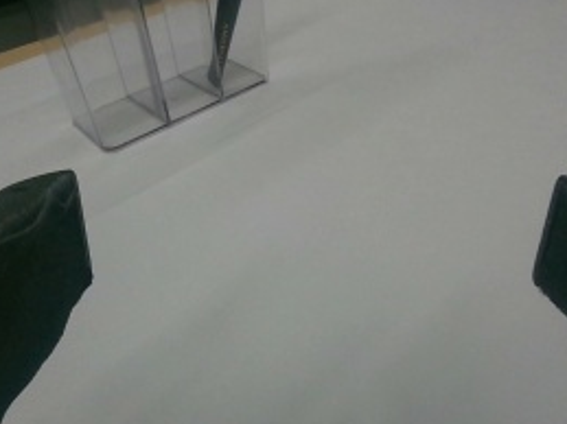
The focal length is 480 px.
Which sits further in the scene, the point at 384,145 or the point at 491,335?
the point at 384,145

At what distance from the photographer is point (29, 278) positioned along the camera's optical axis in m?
0.073

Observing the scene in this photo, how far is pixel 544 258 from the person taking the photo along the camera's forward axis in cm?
8.3

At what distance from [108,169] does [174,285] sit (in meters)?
0.104

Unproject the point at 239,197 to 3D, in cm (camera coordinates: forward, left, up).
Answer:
(24.4, 2.2, 0.7)

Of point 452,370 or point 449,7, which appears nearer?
point 452,370

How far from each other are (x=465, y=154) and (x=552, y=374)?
133 millimetres

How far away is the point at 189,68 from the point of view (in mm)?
290

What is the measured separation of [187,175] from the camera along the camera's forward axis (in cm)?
26.1

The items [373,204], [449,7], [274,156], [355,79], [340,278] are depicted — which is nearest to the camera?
[340,278]

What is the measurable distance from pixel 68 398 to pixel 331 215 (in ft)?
0.439

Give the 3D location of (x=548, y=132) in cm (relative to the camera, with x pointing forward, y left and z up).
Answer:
(27.1, -15.1, 4.6)

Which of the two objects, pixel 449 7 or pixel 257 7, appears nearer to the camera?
pixel 257 7

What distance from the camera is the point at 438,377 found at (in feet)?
0.531

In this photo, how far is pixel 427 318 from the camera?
0.181m

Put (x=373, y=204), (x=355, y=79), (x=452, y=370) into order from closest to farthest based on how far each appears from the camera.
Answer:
(x=452, y=370)
(x=373, y=204)
(x=355, y=79)

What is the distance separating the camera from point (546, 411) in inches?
5.91

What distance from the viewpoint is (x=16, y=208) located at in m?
0.075

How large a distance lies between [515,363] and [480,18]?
34.2 centimetres

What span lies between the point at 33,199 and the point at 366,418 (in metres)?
0.122

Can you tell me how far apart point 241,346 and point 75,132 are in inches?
8.08

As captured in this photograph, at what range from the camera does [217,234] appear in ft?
0.734

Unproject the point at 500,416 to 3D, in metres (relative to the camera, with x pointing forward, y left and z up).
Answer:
(0.150, -0.069, -0.065)
